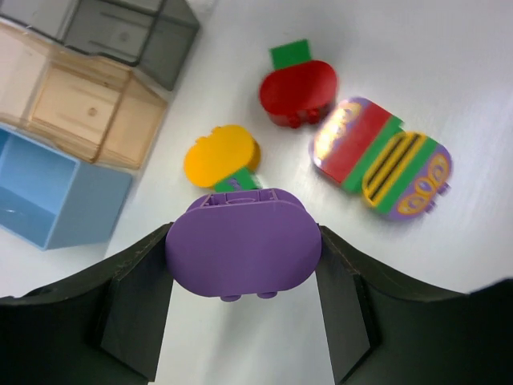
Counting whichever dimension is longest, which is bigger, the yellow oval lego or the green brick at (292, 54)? the yellow oval lego
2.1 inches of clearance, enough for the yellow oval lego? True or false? true
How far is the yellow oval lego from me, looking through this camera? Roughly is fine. 10 inches
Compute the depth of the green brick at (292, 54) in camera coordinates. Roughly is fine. 10 inches
